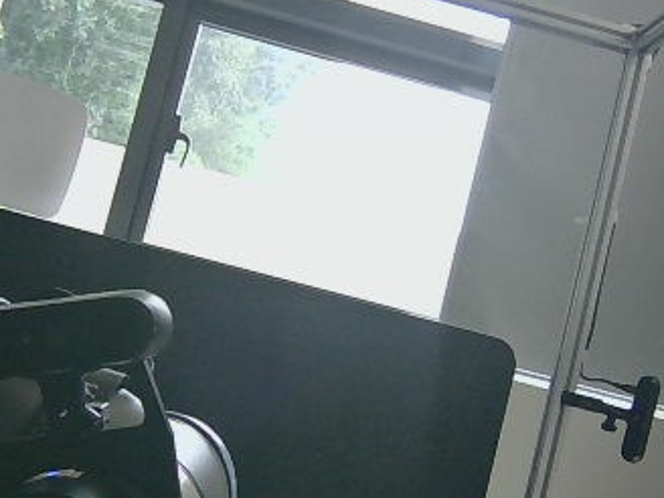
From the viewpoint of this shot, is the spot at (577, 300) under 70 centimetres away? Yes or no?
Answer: no
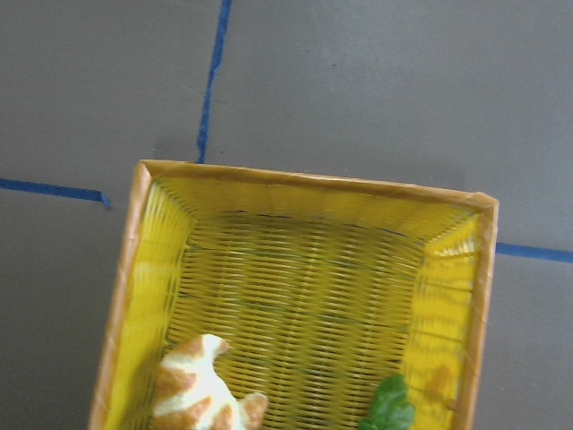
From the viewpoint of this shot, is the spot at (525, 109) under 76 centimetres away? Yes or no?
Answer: yes
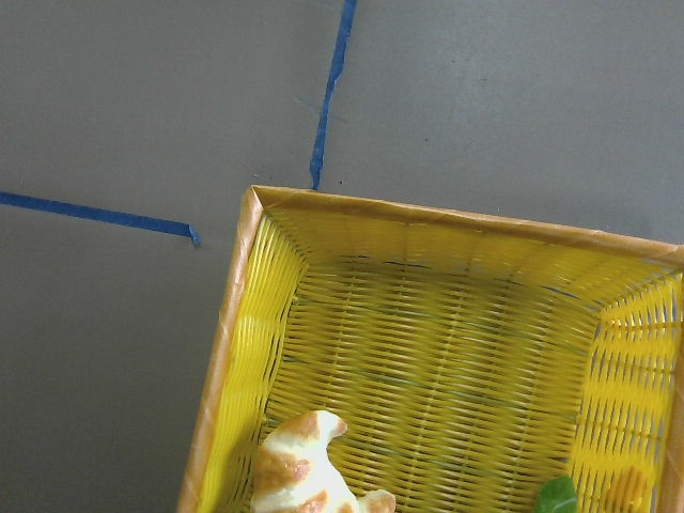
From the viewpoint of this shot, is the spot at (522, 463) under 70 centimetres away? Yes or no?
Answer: yes
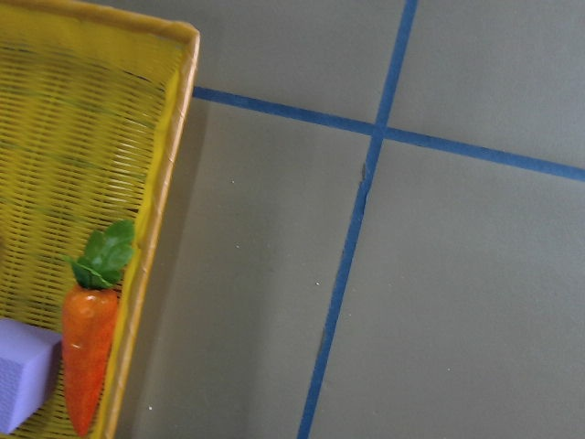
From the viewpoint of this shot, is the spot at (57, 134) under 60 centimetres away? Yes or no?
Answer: yes
